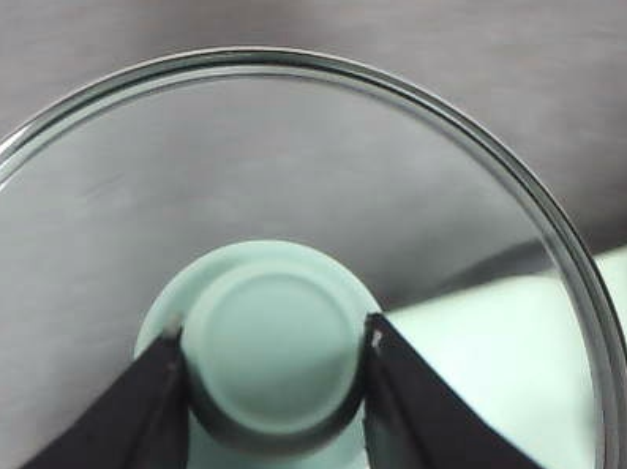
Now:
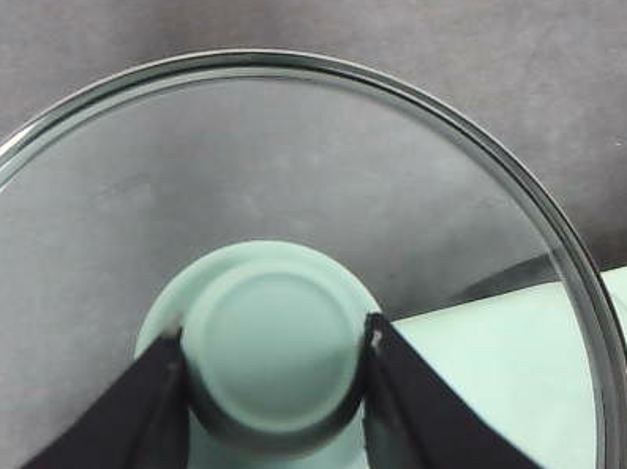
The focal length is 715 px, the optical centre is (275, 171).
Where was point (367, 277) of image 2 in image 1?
hidden
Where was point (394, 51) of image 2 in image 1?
[363, 50]
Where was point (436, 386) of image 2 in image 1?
on the gripper
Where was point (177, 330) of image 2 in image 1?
on the gripper
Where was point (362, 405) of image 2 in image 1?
on the gripper
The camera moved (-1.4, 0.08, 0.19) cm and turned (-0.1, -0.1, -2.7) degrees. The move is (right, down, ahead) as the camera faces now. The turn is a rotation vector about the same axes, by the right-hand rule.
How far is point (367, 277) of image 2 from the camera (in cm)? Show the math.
Same point in image 1: hidden, so can't triangulate
Depth ≈ 31.5 cm
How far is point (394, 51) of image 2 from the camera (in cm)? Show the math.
Same point in image 1: (363, 50)
Lens distortion: small
With the camera's turn undone = (363, 50) rotated by (0.1, 0.1, 2.7) degrees = (370, 53)
Disparity in x = 370 - 394 = -24 px
Pixels from centre = 370 - 275 = 95 px
Depth = (focal length · move right - pixels from centre · move ahead) / disparity = (715 · (-1.4) - 95 · 0.19) / (-24) = (-1001 - 18.05) / (-24) = -1019.05 / (-24) = 42.5 cm
